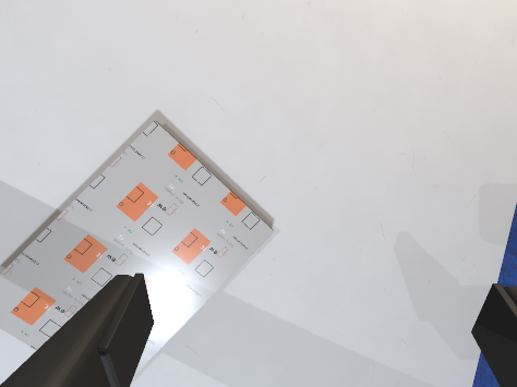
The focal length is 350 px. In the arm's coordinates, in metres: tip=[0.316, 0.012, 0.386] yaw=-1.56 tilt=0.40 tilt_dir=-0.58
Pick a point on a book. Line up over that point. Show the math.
Book: pixel (131, 233)
Going straight down, the gripper lands at: (223, 156)
Offset right in the picture: about -0.092 m
Offset up in the picture: about -0.076 m
Picture right, in the arm's axes = (cos(yaw), sin(yaw)) = (cos(-1.56), sin(-1.56)) = (0.011, -1.000)
Picture up, in the arm's axes = (-sin(yaw), cos(yaw)) = (1.000, 0.011)
Move = offset right * picture right + offset up * picture up = -0.092 * (0.011, -1.000) + (-0.076) * (1.000, 0.011) = (-0.077, 0.091) m
Goal = tip + move = (0.316, 0.012) + (-0.077, 0.091) = (0.239, 0.103) m
Length of the move = sqrt((-0.077)^2 + 0.091^2) = 0.119 m
Lined up before moving (within 0.02 m)? 0.119 >= 0.02, so no
